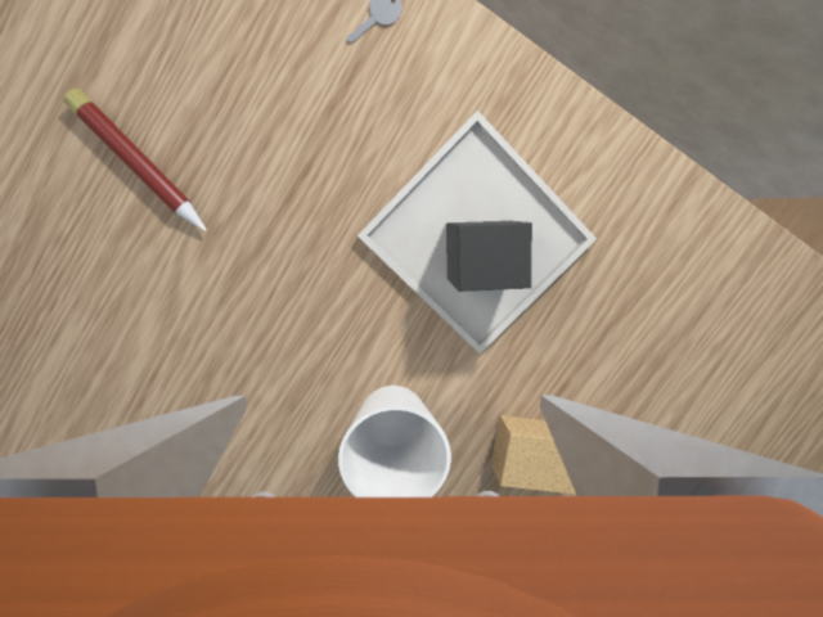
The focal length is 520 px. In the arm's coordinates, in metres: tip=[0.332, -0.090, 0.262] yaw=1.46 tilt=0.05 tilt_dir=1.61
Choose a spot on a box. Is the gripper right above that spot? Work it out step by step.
Box: pixel (529, 456)
Spot straight below the gripper: (386, 274)
Offset right in the image ≈ 0.128 m
Offset up in the image ≈ -0.162 m
Image right, in the arm's axes = (cos(yaw), sin(yaw)) = (cos(1.46), sin(1.46)) = (0.111, 0.994)
Image up, in the arm's axes = (-sin(yaw), cos(yaw)) = (-0.994, 0.111)
Move = offset right * image right + offset up * image up = 0.128 * (0.111, 0.994) + (-0.162) * (-0.994, 0.111) = (0.175, 0.109) m
New position = tip + move = (0.332, -0.090) + (0.175, 0.109) = (0.507, 0.019) m
Distance to move = sqrt(0.175^2 + 0.109^2) = 0.206 m
Lined up (within 0.02 m)? 0.206 >= 0.02, so no
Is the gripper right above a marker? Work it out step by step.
Marker: pixel (130, 154)
Spot straight below the gripper: (386, 274)
Offset right in the image ≈ -0.212 m
Offset up in the image ≈ 0.103 m
Image right, in the arm's axes = (cos(yaw), sin(yaw)) = (cos(1.46), sin(1.46)) = (0.111, 0.994)
Image up, in the arm's axes = (-sin(yaw), cos(yaw)) = (-0.994, 0.111)
Move = offset right * image right + offset up * image up = -0.212 * (0.111, 0.994) + 0.103 * (-0.994, 0.111) = (-0.126, -0.199) m
New position = tip + move = (0.332, -0.090) + (-0.126, -0.199) = (0.206, -0.289) m
Distance to move = sqrt((-0.126)^2 + (-0.199)^2) = 0.236 m
Lined up (within 0.02 m)? 0.236 >= 0.02, so no
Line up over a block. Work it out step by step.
Block: pixel (489, 255)
Spot straight below the gripper: (386, 274)
Offset right in the image ≈ 0.079 m
Offset up in the image ≈ 0.024 m
Image right, in the arm's axes = (cos(yaw), sin(yaw)) = (cos(1.46), sin(1.46)) = (0.111, 0.994)
Image up, in the arm's axes = (-sin(yaw), cos(yaw)) = (-0.994, 0.111)
Move = offset right * image right + offset up * image up = 0.079 * (0.111, 0.994) + 0.024 * (-0.994, 0.111) = (-0.015, 0.081) m
New position = tip + move = (0.332, -0.090) + (-0.015, 0.081) = (0.317, -0.009) m
Distance to move = sqrt((-0.015)^2 + 0.081^2) = 0.082 m
Lined up already (within 0.02 m)? 0.082 >= 0.02, so no
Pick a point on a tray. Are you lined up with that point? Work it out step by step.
Tray: pixel (475, 193)
Spot straight below the gripper: (386, 274)
Offset right in the image ≈ 0.080 m
Offset up in the image ≈ 0.073 m
Image right, in the arm's axes = (cos(yaw), sin(yaw)) = (cos(1.46), sin(1.46)) = (0.111, 0.994)
Image up, in the arm's axes = (-sin(yaw), cos(yaw)) = (-0.994, 0.111)
Move = offset right * image right + offset up * image up = 0.080 * (0.111, 0.994) + 0.073 * (-0.994, 0.111) = (-0.064, 0.088) m
New position = tip + move = (0.332, -0.090) + (-0.064, 0.088) = (0.268, -0.002) m
Distance to move = sqrt((-0.064)^2 + 0.088^2) = 0.109 m
Lined up (within 0.02 m)? 0.109 >= 0.02, so no
